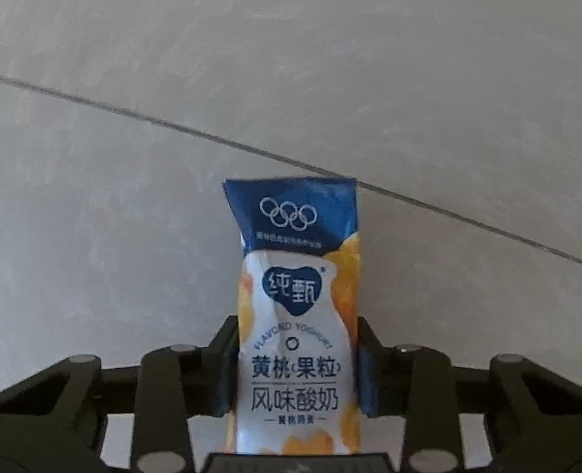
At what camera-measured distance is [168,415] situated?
0.232 ft

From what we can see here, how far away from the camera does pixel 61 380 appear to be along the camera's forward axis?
0.081 meters

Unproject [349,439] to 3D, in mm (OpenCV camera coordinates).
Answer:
(19, 67, 112)

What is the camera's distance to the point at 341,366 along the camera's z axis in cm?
11.7

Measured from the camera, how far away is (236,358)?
0.389 ft

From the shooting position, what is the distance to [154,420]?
2.70 inches

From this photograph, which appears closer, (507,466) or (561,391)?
(507,466)

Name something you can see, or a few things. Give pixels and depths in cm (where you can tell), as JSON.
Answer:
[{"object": "yogurt pouch", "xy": [297, 285], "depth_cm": 12.2}, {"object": "pale tiled floor", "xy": [241, 18]}]

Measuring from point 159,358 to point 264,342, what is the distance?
35 millimetres

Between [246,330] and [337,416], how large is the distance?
0.041 m

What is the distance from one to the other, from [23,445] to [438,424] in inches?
3.26

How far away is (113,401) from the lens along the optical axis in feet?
0.293

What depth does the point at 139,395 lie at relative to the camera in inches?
3.02

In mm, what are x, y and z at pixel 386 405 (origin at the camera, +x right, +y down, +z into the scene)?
(27, 49, 101)

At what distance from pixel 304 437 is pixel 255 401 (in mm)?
19

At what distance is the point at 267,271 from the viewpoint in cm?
12.2
